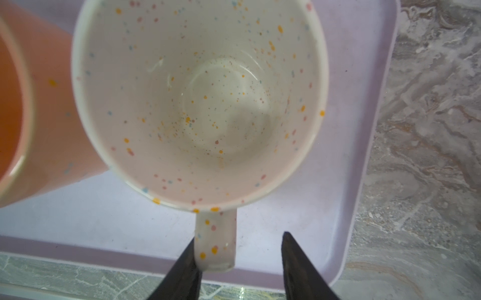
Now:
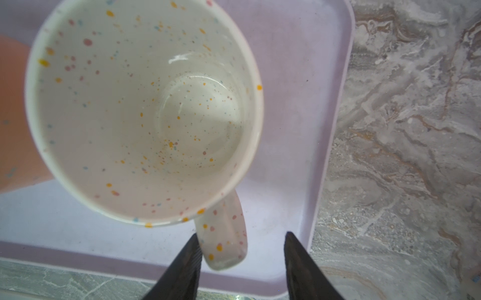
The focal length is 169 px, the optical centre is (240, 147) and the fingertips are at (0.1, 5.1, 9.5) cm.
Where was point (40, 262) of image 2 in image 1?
[71, 261]
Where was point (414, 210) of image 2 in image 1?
[453, 204]
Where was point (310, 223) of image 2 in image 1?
[349, 219]
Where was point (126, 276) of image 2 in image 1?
[159, 273]
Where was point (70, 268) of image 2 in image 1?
[102, 267]
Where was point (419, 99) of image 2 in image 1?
[460, 89]
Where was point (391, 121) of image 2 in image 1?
[431, 112]
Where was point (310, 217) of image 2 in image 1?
[349, 213]
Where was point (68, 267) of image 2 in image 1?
[100, 265]
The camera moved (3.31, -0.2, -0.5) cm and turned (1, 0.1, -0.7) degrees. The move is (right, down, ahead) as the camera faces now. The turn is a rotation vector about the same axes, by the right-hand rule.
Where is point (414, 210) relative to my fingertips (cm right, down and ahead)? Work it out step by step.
Match in image 1: (453, 204)
Lens distortion: small
Without the rotation = (453, 204) rotated by (-1, -0.1, 0.7) degrees = (453, 210)
Disparity in x = 453 - 414 = 39 px
Pixels from centre = 453 - 240 = 213 px
Depth = (focal length * move right - pixels from centre * move ahead) / disparity = (169 * 3.31 - 213 * (-0.5)) / 39 = (559.39 - (-106.5)) / 39 = 665.89 / 39 = 17.1 cm
Right of the camera ~ 17.7 cm
Down from the camera ~ 6.1 cm
Offset = (right, down, depth) - fingertips = (17.7, 6.1, 17.1) - (0.1, 5.1, 9.5) = (17.6, 1.0, 7.6) cm
Between the fingers? no
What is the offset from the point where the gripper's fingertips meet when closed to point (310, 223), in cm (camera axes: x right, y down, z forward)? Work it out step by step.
Match in image 1: (349, 219)
Lens distortion: small
Without the rotation = (349, 219) rotated by (-1, -0.1, 0.7) degrees = (349, 224)
Disparity in x = 349 - 310 = 39 px
Pixels from centre = 349 - 240 = 109 px
Depth = (focal length * move right - pixels from centre * move ahead) / disparity = (169 * 3.31 - 109 * (-0.5)) / 39 = (559.39 - (-54.5)) / 39 = 613.89 / 39 = 15.7 cm
Right of the camera ~ 6.5 cm
Down from the camera ~ 6.6 cm
Offset = (right, down, depth) - fingertips = (6.5, 6.6, 15.7) - (0.1, 5.1, 9.5) = (6.4, 1.5, 6.2) cm
Between the fingers? no
